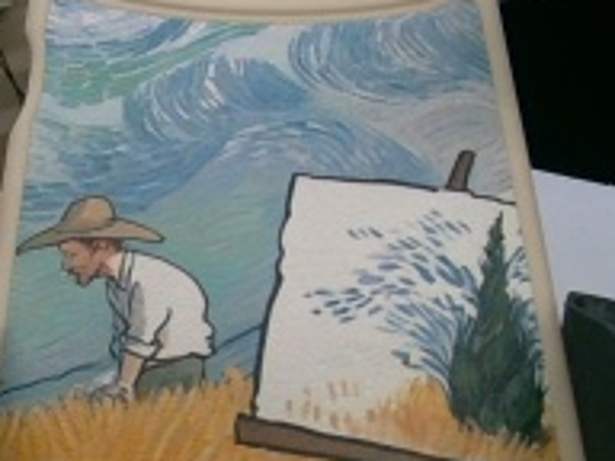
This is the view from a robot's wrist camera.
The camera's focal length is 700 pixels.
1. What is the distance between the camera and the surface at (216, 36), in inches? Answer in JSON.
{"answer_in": 4}
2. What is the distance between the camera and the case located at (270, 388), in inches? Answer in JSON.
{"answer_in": 3}
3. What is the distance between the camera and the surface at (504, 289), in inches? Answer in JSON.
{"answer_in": 4}
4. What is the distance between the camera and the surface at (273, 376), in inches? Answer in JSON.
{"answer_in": 3}
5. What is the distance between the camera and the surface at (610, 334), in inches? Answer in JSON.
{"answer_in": 3}
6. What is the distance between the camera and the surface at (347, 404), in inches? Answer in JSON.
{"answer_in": 3}
